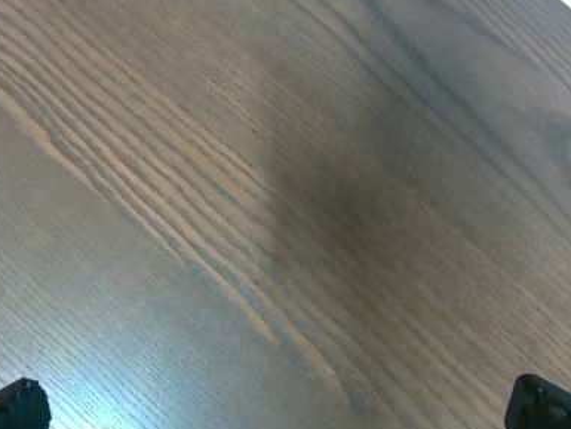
Question: Along the viewing direction, how far away is the surface at (x=370, y=135) (centimeters)?
Answer: 35.0 centimetres.

Question: how far away is the surface at (x=543, y=66) from the camera in this shot
Report lengths in centimeters.
Answer: 38.3 centimetres.

Question: is the surface at (x=203, y=263) nearer to camera compared to the surface at (x=459, y=15)
Yes or no?
Answer: Yes.

